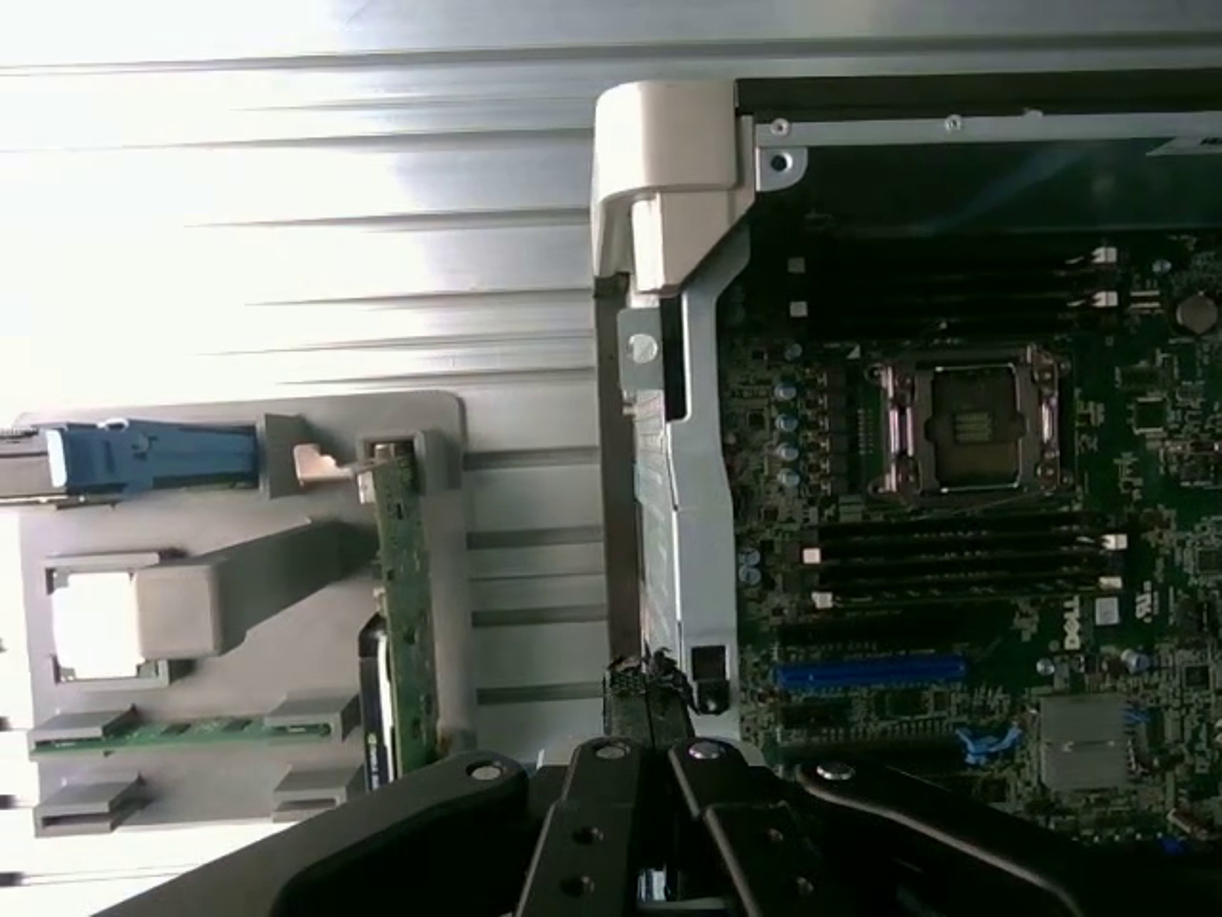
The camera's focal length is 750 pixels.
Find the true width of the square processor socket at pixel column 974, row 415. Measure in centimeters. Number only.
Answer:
8.5
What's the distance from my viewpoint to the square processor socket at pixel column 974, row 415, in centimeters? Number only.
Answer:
36.2
